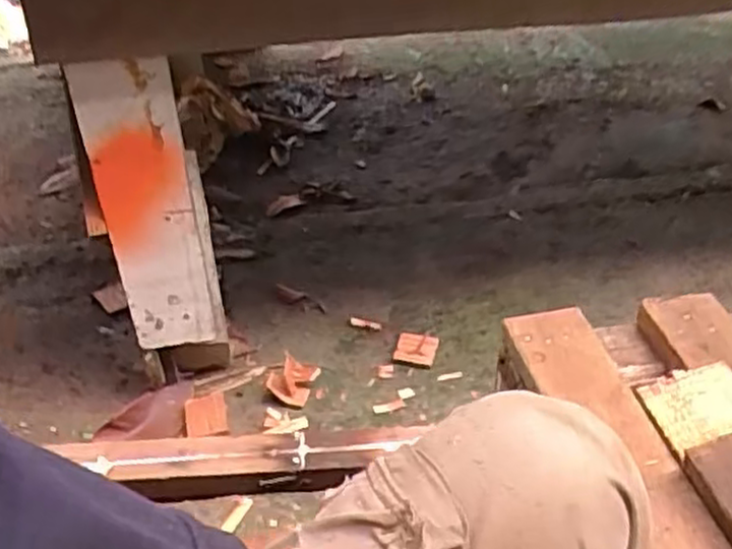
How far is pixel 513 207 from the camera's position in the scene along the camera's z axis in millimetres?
1460

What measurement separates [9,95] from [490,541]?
1923mm

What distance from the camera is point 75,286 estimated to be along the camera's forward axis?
127.5 centimetres

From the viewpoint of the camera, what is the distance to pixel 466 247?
1.370 metres

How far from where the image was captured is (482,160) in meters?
1.612

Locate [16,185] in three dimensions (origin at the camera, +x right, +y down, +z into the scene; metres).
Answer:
(-0.694, -0.177, 1.524)

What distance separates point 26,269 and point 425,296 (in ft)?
2.257

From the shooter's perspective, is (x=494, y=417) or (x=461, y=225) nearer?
(x=494, y=417)

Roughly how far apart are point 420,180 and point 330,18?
0.951 meters

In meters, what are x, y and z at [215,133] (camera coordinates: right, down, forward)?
(-0.312, -0.291, 1.586)

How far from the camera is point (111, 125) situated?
2.709 ft

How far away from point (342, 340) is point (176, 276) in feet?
1.029

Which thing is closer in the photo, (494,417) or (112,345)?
(494,417)

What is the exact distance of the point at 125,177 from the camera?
0.845m

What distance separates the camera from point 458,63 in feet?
6.890

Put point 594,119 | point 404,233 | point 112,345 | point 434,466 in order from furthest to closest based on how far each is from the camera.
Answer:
point 594,119 > point 404,233 > point 112,345 > point 434,466

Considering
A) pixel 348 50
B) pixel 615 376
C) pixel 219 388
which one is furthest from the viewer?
pixel 348 50

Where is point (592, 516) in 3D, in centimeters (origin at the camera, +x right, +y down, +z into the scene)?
(9.0, 9.7, 30.6)

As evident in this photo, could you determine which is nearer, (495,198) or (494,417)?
(494,417)

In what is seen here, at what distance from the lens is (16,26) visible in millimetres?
2196

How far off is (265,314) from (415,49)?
3.636 ft

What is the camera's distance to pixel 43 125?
5.572 ft

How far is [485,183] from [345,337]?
0.558 meters
